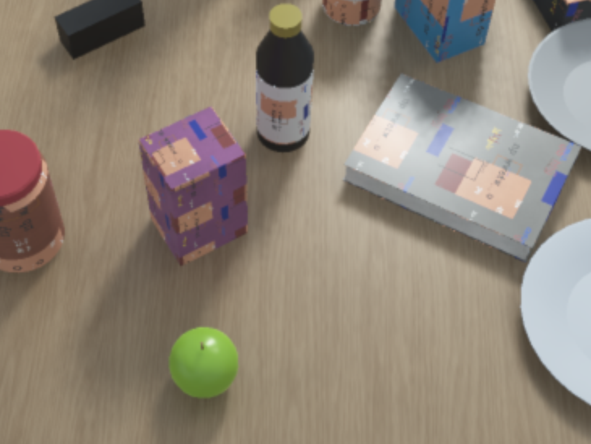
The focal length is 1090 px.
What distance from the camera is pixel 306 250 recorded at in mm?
1058

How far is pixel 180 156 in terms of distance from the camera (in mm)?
952

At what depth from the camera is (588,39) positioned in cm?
119.0

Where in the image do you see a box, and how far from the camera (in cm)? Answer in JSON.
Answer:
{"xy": [195, 185], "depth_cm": 94.8}

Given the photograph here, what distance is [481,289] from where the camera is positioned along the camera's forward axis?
1.04 meters

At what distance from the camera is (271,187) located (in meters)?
1.09

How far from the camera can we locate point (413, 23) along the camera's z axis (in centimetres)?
119.9

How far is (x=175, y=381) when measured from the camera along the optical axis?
0.95 m

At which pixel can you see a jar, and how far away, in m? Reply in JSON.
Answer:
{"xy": [8, 200], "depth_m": 0.934}

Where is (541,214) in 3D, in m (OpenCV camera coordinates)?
(0.233, -0.008, 1.052)

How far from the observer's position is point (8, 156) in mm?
951

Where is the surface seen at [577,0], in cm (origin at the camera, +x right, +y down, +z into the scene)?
(29.7, -23.4, 116.1)
